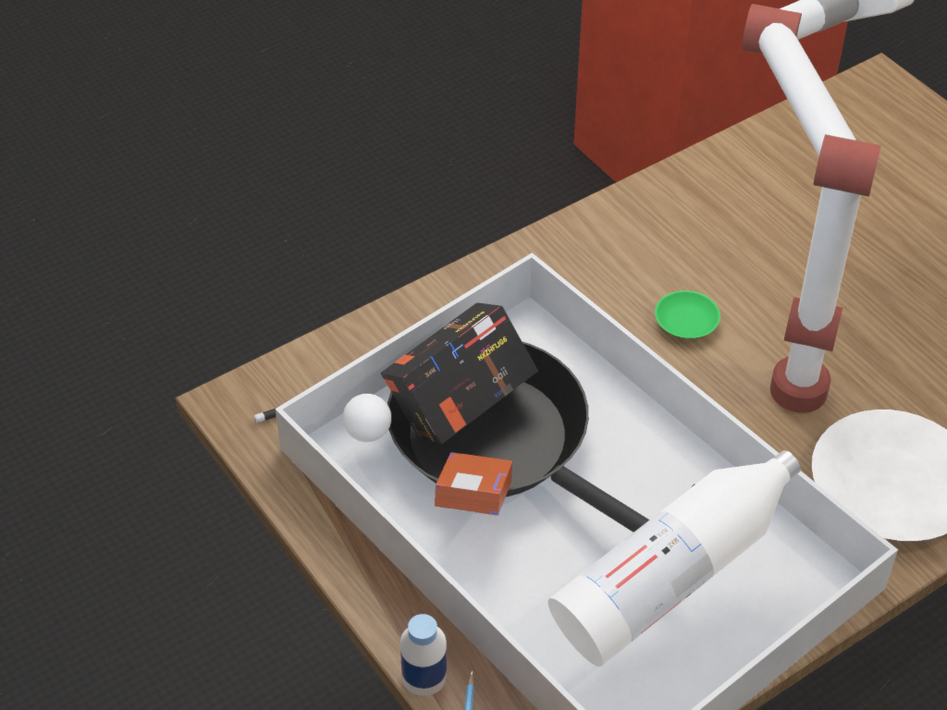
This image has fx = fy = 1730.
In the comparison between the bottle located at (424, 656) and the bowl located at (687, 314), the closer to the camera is the bottle.
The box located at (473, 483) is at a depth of 6.3 feet.
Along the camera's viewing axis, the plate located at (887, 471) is 6.7 feet out.
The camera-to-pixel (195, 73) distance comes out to 11.6 feet.
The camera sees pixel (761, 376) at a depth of 7.1 feet.
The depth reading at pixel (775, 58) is 6.4 feet.
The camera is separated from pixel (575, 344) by 7.2 feet.
